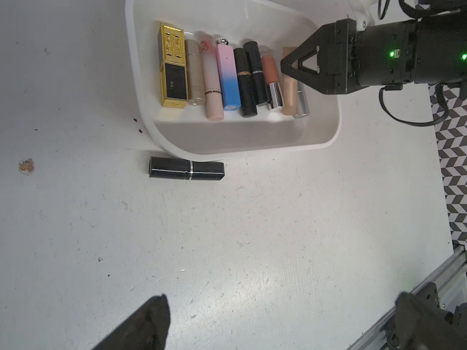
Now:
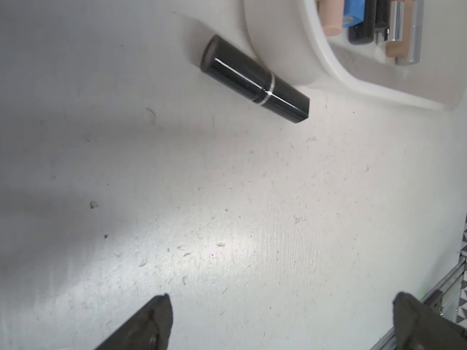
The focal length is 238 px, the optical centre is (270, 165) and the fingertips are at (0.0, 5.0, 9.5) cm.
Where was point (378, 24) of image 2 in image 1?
[259, 101]
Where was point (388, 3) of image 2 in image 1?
[266, 86]
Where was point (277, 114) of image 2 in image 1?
[206, 180]
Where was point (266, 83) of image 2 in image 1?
[188, 168]
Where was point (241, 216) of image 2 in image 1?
[194, 249]
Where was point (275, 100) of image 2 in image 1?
[197, 174]
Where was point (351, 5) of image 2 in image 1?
[227, 100]
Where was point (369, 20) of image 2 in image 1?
[246, 103]
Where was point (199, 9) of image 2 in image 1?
[143, 142]
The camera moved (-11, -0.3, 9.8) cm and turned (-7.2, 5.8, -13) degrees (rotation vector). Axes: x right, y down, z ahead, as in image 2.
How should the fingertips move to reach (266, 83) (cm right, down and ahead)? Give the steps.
Same point in image 1: (188, 168)
Lens distortion: small
With the camera's turn undone = (188, 168) rotated by (7.2, -5.8, 13) degrees = (164, 115)
Disparity in x = 164 - 266 = -102 px
Pixels from centre = 164 - 270 = -106 px
Depth = (focal length * move right - pixels from centre * move ahead) / disparity = (238 * (-11) - (-106) * 9.8) / (-102) = (-2618 - (-1038.8)) / (-102) = -1579.2 / (-102) = 15.5 cm
Right of the camera ≈ -0.3 cm
Down from the camera ≈ -5.0 cm
From the fingertips = (right, down, depth) - fingertips = (-0.3, -5.0, 15.5) - (0.0, 5.0, 9.5) = (-0.3, -10.0, 6.0) cm
Between the fingers? no
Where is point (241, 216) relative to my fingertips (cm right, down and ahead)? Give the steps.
Same point in image 1: (194, 249)
Lens distortion: small
With the camera's turn undone = (194, 249) rotated by (7.2, -5.8, 13) degrees = (155, 198)
Disparity in x = 155 - 241 = -86 px
Pixels from centre = 155 - 270 = -115 px
Depth = (focal length * move right - pixels from centre * move ahead) / disparity = (238 * (-11) - (-115) * 9.8) / (-86) = (-2618 - (-1127)) / (-86) = -1491 / (-86) = 17.3 cm
Right of the camera ≈ -2.1 cm
Down from the camera ≈ 3.5 cm
From the fingertips = (right, down, depth) - fingertips = (-2.1, 3.5, 17.3) - (0.0, 5.0, 9.5) = (-2.1, -1.5, 7.8) cm
Between the fingers? no
